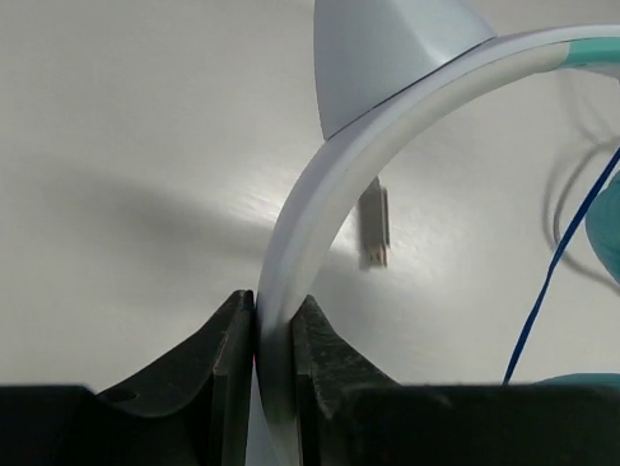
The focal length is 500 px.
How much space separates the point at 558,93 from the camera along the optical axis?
1.203ft

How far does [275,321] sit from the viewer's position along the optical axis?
12.2 cm

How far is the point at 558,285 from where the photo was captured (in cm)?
34.7

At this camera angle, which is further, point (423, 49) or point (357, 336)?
point (357, 336)

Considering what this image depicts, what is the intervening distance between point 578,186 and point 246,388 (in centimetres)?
32.9

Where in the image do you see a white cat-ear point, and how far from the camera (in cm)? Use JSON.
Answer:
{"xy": [373, 32], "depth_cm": 11.7}

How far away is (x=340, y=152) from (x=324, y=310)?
0.185m

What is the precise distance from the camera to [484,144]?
0.341 m

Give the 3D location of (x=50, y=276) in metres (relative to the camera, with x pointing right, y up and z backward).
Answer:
(-0.132, -0.022, -0.247)

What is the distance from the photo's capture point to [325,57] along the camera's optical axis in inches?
4.98

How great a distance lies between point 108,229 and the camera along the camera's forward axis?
25.9 cm

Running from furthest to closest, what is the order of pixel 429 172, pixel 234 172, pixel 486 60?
1. pixel 429 172
2. pixel 234 172
3. pixel 486 60

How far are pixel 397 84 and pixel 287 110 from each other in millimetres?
190

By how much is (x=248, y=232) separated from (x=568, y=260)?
0.227 meters

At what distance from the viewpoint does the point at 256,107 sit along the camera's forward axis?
0.293 meters

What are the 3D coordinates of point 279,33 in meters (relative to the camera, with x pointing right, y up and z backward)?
(-0.019, 0.120, -0.303)

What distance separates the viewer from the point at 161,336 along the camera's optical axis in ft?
0.855

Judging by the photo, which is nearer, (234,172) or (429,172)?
(234,172)
